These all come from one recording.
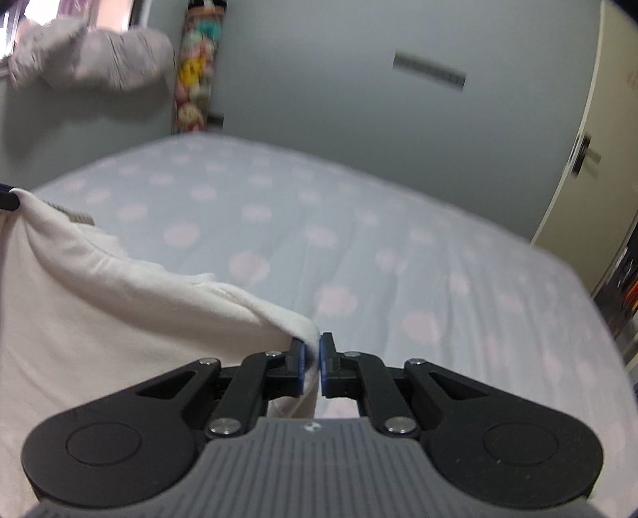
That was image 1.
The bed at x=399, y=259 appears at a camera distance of 600 mm.
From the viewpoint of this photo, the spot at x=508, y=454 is 40 mm away.
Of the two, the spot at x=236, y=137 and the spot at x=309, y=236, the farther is the spot at x=236, y=137.
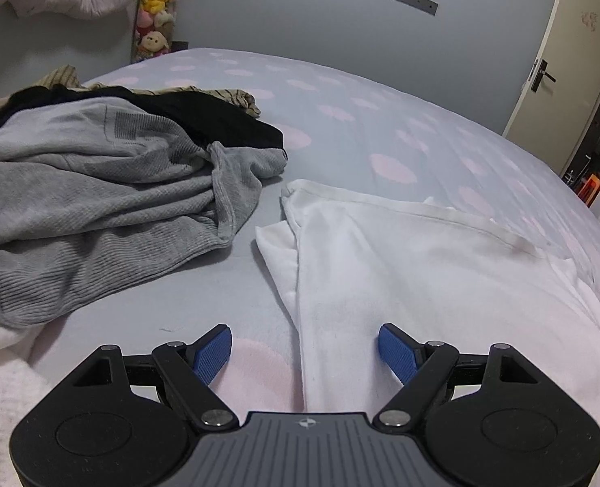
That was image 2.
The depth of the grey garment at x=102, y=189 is 170 mm.
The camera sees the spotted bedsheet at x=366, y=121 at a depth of 526 mm.
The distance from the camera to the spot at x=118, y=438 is 45 mm.
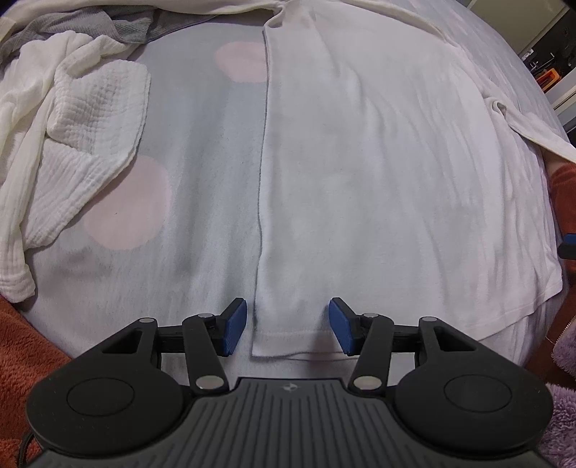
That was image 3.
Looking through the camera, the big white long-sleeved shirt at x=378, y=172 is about 219 mm away.
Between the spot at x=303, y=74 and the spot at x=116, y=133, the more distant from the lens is the spot at x=303, y=74.
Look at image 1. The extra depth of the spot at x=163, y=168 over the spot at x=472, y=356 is 345 mm.
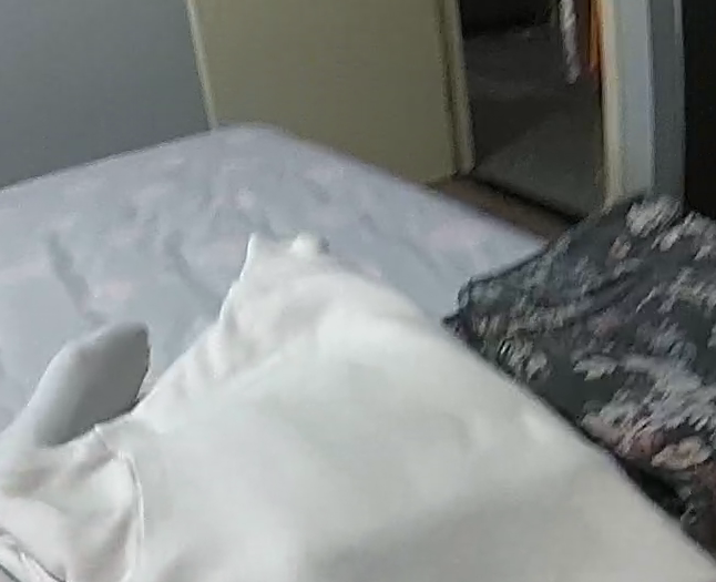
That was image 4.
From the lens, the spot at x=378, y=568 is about 269 mm away.
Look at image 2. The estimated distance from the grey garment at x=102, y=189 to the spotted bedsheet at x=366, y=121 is 480 mm.
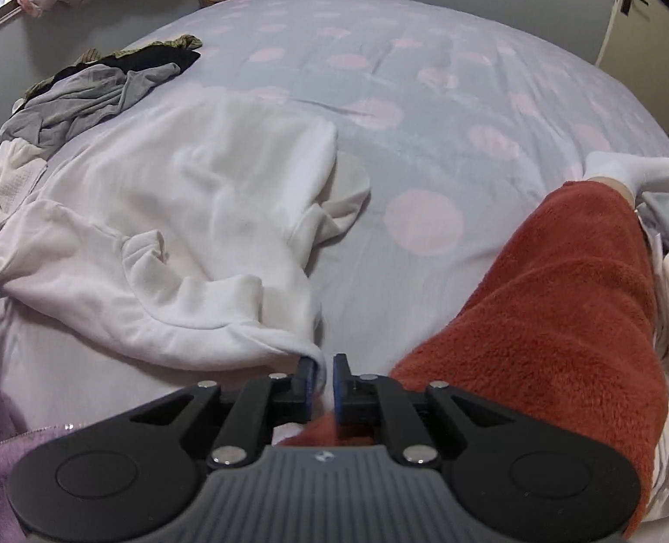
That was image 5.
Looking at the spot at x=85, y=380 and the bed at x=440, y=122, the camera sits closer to the spot at x=85, y=380.
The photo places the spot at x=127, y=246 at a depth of 192 mm.
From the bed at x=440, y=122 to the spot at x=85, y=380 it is 438 mm.
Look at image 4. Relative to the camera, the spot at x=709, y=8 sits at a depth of 1577 mm.
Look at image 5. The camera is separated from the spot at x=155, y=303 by 169 mm.
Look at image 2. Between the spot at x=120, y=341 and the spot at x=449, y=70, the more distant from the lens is the spot at x=449, y=70.
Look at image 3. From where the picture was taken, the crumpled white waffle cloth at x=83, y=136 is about 152 mm away.
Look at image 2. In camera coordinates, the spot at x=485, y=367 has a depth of 74 mm.
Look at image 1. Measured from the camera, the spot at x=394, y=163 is 1594 mm away.
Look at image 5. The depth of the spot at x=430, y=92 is 389 mm.
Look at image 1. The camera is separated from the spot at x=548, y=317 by 545 mm.
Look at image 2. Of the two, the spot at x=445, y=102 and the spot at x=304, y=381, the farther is the spot at x=445, y=102.
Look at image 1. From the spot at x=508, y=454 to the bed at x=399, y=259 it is 580 mm.
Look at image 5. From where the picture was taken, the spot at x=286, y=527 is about 37 mm away.
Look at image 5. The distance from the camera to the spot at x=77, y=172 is 242 mm.
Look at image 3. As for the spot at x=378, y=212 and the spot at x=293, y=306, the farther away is the spot at x=378, y=212.
